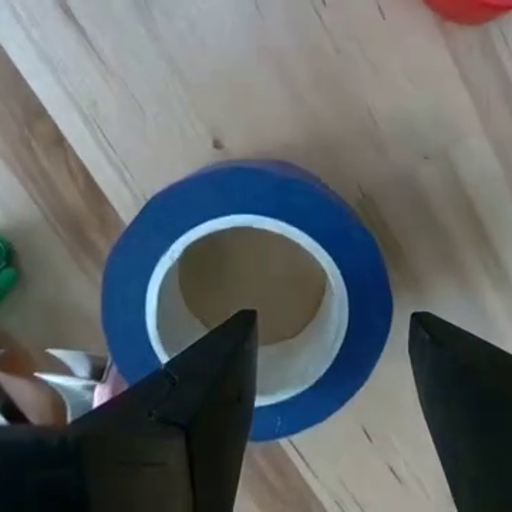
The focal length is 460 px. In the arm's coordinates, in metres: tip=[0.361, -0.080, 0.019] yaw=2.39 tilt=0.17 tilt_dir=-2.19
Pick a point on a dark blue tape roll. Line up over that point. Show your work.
Dark blue tape roll: pixel (361, 299)
Spot straight below the gripper: (344, 340)
Offset right in the picture: about 0.003 m
Offset up in the picture: about 0.013 m
Picture right, in the arm's axes = (cos(yaw), sin(yaw)) = (cos(2.39), sin(2.39)) = (-0.731, 0.683)
Picture up, in the arm's axes = (-sin(yaw), cos(yaw)) = (-0.683, -0.731)
Move = offset right * picture right + offset up * picture up = 0.003 * (-0.731, 0.683) + 0.013 * (-0.683, -0.731) = (-0.011, -0.007) m
New position = tip + move = (0.361, -0.080) + (-0.011, -0.007) = (0.350, -0.087) m
Distance to move = sqrt((-0.011)^2 + (-0.007)^2) = 0.013 m
Lined up already (within 0.02 m)? 0.013 < 0.02, so yes
